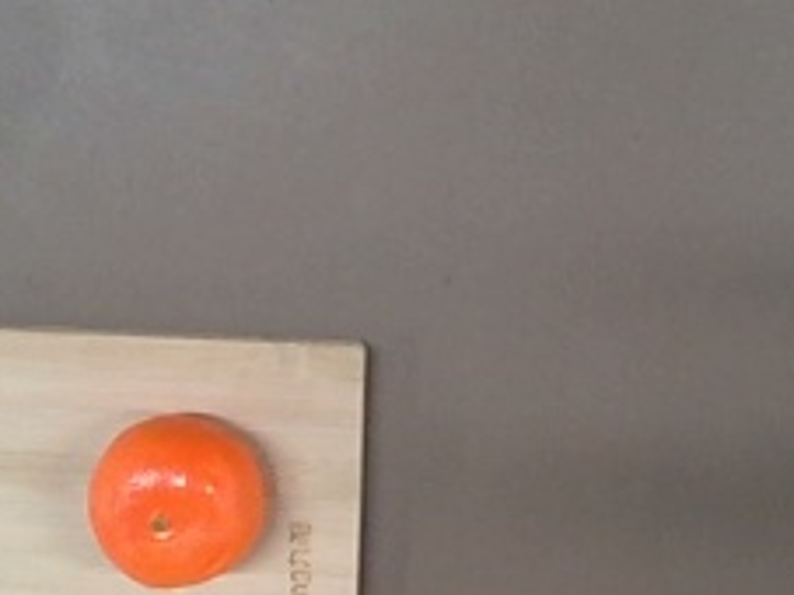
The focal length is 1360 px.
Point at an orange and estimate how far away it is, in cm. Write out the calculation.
Location: (180, 491)
Opposite edges: (89, 500), (267, 500)
Size in pixels = 267 − 89 = 178 px
Actual size ≈ 7.6 cm
Distance from the camera = focal length × actual size / size in pixels = 1360 × 7.6 / 178 = 58.1 cm
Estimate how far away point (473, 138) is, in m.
0.61
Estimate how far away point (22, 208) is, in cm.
61.8
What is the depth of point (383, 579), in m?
0.65
